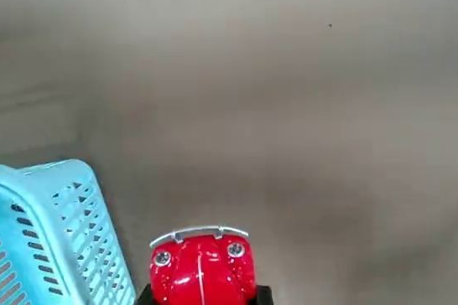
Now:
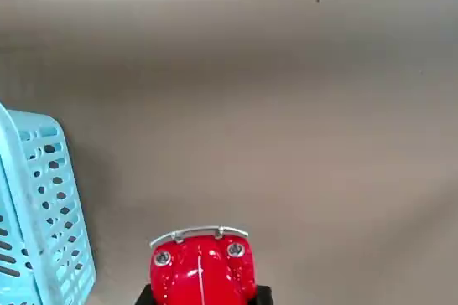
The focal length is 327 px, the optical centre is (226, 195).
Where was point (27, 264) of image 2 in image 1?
[75, 286]
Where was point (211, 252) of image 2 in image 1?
moved
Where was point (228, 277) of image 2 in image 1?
moved
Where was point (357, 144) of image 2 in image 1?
[377, 166]
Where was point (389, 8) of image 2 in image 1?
[408, 28]
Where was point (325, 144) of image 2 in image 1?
[344, 168]
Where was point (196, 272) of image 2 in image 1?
moved
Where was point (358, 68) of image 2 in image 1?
[376, 92]
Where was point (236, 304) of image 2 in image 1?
moved
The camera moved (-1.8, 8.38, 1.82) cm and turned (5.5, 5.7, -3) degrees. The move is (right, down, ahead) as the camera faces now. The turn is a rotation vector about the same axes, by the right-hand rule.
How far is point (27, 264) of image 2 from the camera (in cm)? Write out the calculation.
Same point in image 1: (75, 286)
Lens distortion: small
Corrected for the turn = (75, 286) rotated by (-5.5, -5.7, 3) degrees = (22, 317)
Disparity in y = 317 - 264 = 53 px
Pixels from centre = 317 - 195 = 122 px
Depth = (focal length * move down - pixels from centre * move ahead) / disparity = (327 * 8.38 - 122 * 1.82) / 53 = (2740.26 - 222.04) / 53 = 2518.22 / 53 = 47.5 cm
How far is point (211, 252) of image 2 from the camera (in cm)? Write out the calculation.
Same point in image 1: it moved, so can't triangulate
Depth ≈ 13.4 cm
